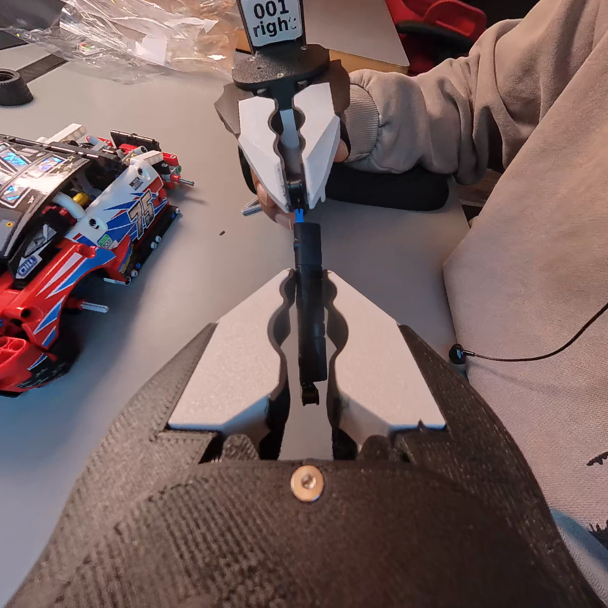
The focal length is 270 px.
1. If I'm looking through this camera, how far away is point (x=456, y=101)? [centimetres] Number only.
28.6
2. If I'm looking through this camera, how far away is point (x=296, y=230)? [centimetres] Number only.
15.0
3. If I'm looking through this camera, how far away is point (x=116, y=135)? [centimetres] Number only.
26.4
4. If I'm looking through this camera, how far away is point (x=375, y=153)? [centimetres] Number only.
30.2
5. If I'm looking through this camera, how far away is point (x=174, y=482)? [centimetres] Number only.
5.2
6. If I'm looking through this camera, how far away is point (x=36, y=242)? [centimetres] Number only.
15.6
